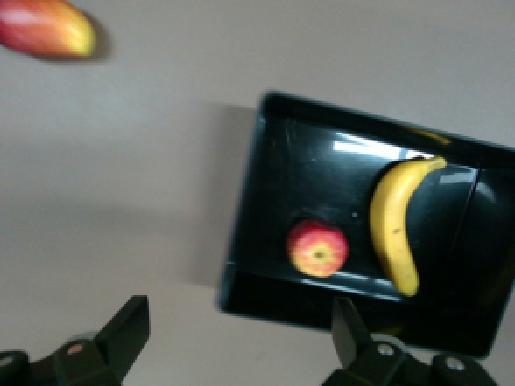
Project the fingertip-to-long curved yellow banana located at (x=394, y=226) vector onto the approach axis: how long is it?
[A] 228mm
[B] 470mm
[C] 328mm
[A] 228mm
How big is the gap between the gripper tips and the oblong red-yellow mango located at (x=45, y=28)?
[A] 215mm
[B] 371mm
[B] 371mm
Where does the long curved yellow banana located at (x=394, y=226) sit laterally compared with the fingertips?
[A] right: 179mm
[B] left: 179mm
[A] right: 179mm
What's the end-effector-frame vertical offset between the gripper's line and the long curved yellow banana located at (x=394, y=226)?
up: 5mm
